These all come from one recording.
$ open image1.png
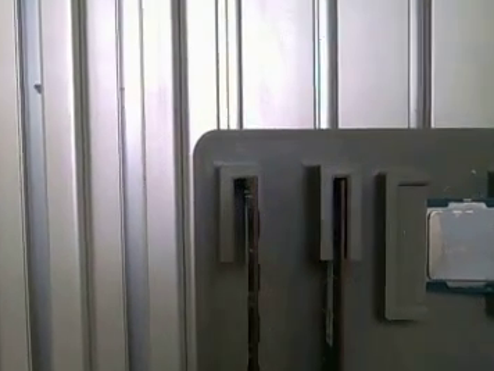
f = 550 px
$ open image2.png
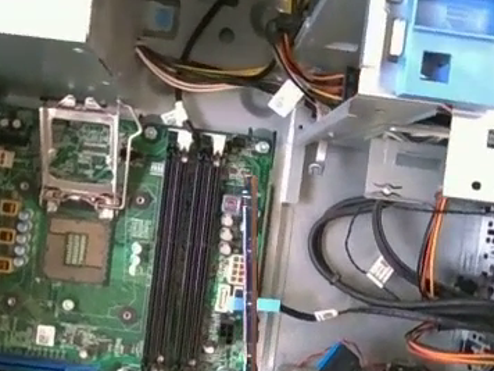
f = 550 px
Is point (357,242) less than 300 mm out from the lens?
No.
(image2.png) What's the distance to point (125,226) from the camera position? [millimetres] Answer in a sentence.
The depth is 352 mm.
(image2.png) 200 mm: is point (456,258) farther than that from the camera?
Yes.
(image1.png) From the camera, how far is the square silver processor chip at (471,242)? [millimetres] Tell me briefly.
Around 216 mm.
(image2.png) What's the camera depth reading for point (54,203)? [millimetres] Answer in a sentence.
It's about 346 mm away.
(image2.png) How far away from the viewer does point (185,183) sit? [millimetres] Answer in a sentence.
The depth is 350 mm.
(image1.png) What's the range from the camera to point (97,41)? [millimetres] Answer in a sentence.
I'd estimate 218 mm.
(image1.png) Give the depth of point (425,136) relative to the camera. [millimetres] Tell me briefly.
Roughly 223 mm from the viewpoint.
